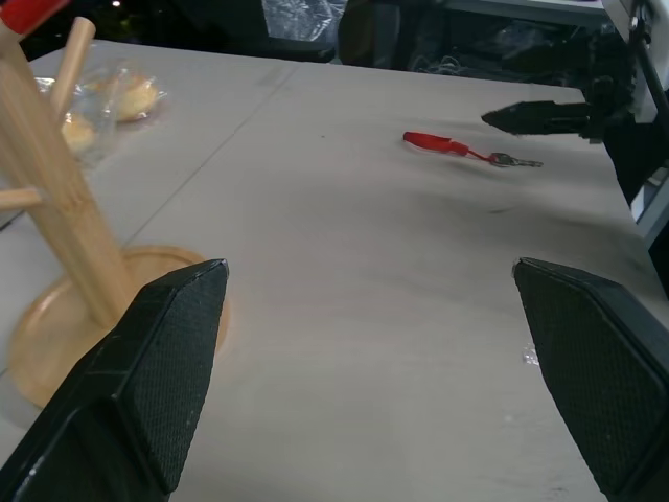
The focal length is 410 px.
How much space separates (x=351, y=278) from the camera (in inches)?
11.45

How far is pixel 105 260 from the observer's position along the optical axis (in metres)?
0.244

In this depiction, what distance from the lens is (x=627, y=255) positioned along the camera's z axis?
1.028ft

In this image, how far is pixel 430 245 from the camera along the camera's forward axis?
318 mm

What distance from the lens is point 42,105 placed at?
180 millimetres

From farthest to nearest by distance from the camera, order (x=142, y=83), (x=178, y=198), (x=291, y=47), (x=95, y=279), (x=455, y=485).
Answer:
(x=291, y=47) > (x=142, y=83) > (x=178, y=198) > (x=95, y=279) > (x=455, y=485)

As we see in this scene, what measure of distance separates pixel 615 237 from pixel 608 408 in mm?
320

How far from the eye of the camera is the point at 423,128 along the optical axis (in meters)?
0.470

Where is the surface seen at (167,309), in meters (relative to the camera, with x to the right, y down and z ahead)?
(-0.029, 0.010, 0.070)

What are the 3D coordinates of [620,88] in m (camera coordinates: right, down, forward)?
(0.187, -0.107, 0.265)

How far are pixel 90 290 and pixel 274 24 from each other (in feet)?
3.330

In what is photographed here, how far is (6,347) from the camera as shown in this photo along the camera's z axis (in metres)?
0.261

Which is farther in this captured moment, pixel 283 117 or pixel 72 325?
pixel 283 117

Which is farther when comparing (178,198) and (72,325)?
(178,198)

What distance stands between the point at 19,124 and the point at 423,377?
9.29 inches

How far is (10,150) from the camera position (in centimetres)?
19.1

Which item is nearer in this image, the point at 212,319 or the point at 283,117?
the point at 212,319

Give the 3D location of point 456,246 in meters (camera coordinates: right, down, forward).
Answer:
(0.094, -0.005, 0.317)

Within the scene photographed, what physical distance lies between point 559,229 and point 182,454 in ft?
1.119

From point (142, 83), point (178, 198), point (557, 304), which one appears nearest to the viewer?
point (557, 304)

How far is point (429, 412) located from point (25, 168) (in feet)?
0.781

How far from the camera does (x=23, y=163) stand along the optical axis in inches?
7.71

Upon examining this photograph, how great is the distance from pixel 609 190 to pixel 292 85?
0.406 m
